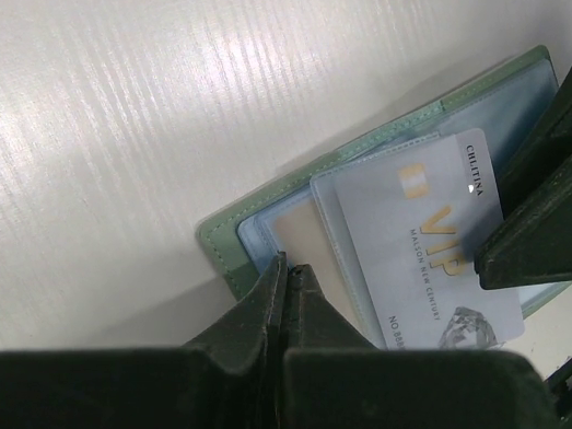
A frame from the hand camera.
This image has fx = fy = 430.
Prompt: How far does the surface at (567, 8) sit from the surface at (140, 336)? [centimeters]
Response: The distance of the surface at (140, 336) from the surface at (567, 8) is about 24.2 centimetres.

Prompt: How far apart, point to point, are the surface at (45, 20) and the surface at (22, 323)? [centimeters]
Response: A string stretched from the surface at (45, 20) to the surface at (22, 323) would measure 8.8 centimetres.

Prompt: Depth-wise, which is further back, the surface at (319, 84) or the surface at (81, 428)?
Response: For the surface at (319, 84) versus the surface at (81, 428), the deeper object is the surface at (319, 84).

